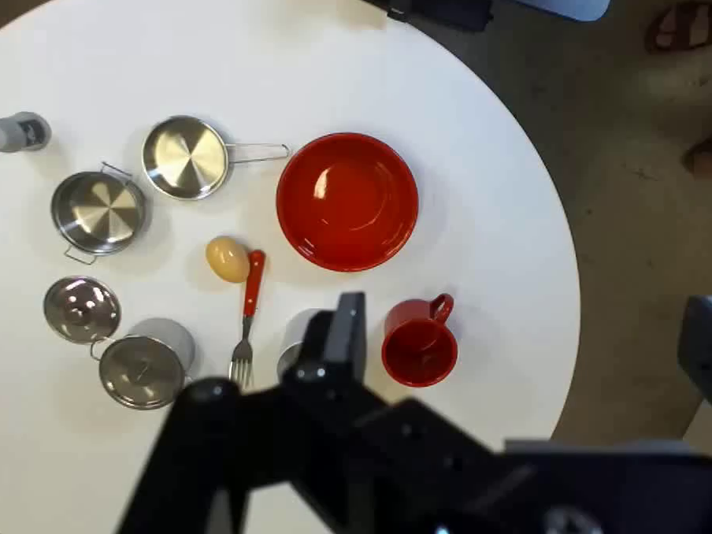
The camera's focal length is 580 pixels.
Query: Give your best guess for how wide the lid at pixel (81, 302) is.
Result: Best guess: 94 mm.
Query: What's the depth of the lid at pixel (81, 302) in this frame?
Result: It's roughly 723 mm from the lens.
